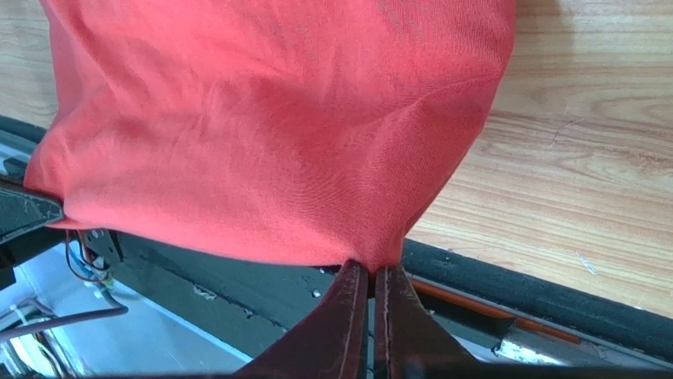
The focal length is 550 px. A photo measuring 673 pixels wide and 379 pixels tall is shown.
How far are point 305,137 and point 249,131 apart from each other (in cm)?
3.4

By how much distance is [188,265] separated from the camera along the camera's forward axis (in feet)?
1.413

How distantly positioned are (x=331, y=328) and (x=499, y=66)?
119 millimetres

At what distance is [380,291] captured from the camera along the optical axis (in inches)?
4.46

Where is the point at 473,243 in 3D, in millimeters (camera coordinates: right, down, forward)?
(59, 23, 230)

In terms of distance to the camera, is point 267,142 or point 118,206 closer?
point 267,142

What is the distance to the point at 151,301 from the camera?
1.712ft

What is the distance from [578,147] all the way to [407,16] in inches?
2.84

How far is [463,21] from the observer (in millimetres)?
175

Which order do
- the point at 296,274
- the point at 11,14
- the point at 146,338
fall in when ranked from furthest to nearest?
the point at 146,338
the point at 11,14
the point at 296,274

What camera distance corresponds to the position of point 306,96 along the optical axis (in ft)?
0.759

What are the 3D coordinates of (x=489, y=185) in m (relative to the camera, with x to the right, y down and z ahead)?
(0.060, -0.001, 0.210)

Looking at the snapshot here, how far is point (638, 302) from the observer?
0.190 meters

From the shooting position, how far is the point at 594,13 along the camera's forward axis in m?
0.156

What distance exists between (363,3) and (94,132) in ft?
0.656

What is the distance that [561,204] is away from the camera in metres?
0.193

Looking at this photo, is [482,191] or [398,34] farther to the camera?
[482,191]

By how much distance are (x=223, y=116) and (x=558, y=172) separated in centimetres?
14.8

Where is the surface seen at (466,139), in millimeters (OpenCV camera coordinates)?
(43, -16, 178)

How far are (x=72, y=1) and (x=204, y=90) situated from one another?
111 mm

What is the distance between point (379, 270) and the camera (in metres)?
0.129

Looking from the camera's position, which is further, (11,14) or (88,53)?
(11,14)

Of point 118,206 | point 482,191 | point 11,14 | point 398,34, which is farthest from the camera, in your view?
point 11,14
